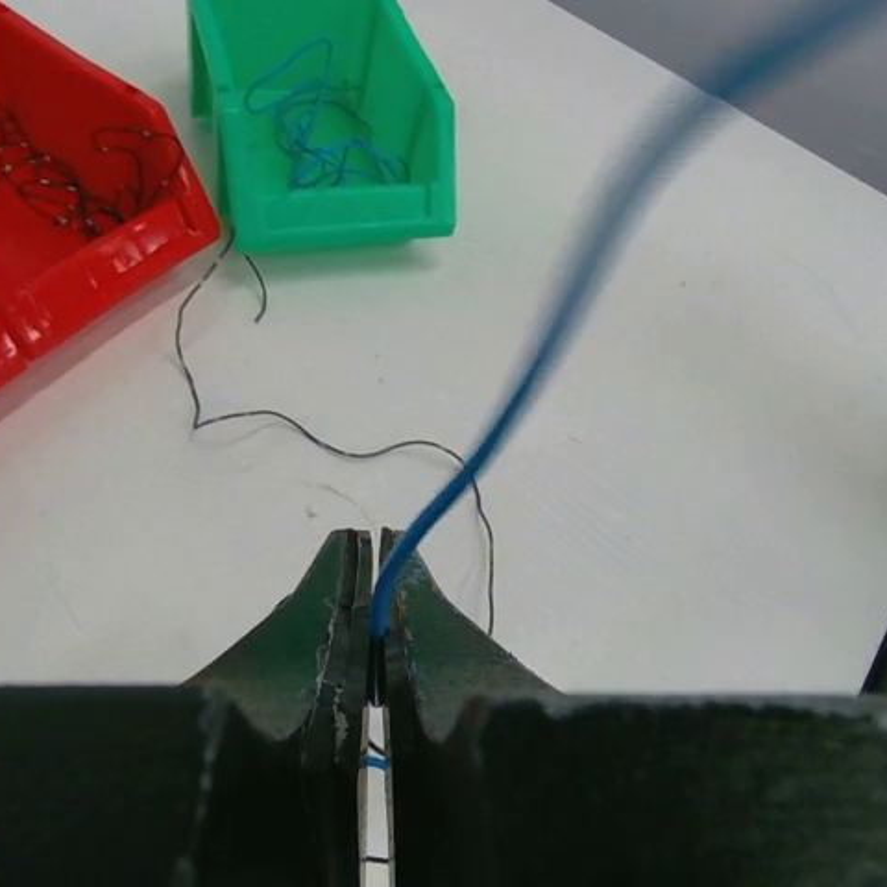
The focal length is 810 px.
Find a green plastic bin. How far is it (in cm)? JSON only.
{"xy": [274, 47], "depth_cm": 49.4}
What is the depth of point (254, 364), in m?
0.395
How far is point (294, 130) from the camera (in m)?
0.501
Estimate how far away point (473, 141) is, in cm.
53.3
